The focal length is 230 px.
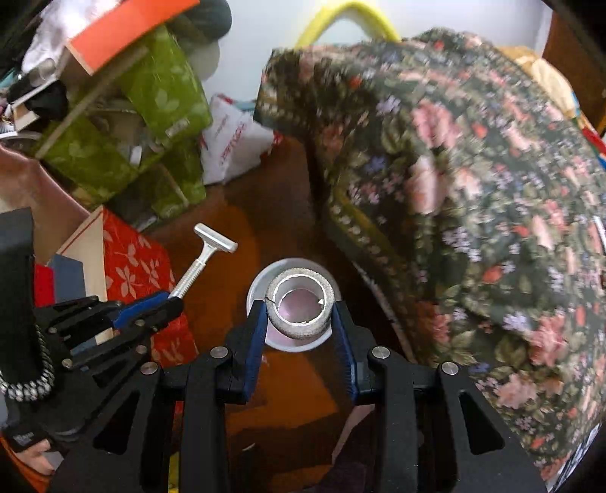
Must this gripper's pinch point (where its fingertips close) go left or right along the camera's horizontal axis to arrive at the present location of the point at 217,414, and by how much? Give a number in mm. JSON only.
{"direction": "left", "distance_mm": 24}

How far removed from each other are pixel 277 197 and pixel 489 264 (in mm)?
656

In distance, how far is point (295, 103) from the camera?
1.207ft

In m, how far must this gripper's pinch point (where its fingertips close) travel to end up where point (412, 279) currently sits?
0.162

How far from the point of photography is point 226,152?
70.2 centimetres

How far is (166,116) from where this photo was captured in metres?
0.380

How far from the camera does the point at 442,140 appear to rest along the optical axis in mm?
177

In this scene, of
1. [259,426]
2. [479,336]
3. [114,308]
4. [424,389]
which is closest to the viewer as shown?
[424,389]

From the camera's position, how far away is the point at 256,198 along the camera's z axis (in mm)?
751

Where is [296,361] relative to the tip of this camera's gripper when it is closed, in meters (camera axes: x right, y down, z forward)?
(0.000, 0.249, 0.427)

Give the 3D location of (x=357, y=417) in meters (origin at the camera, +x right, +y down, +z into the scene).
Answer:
(0.149, 0.403, 0.447)

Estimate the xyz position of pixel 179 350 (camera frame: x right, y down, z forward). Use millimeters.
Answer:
(-294, 251, 497)

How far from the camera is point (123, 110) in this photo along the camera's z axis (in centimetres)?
31.7

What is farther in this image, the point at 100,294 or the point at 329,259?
the point at 329,259

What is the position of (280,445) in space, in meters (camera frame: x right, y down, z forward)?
(-0.043, 0.527, 0.473)

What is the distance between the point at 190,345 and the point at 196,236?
0.351 metres

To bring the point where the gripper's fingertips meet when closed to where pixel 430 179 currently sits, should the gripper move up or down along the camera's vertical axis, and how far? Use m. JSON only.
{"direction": "up", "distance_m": 0.105}

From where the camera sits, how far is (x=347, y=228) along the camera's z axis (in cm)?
29.2

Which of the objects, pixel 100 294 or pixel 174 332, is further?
pixel 174 332

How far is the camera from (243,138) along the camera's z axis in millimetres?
683

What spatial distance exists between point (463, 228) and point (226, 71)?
94.7 centimetres

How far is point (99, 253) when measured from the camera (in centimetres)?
37.8

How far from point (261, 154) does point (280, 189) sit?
0.509 feet

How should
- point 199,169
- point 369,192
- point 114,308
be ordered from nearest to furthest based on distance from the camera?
point 114,308 < point 369,192 < point 199,169

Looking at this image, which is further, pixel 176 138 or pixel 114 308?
pixel 176 138

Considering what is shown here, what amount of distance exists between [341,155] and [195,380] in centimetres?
27.7

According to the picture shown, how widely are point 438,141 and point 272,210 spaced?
1.934 ft
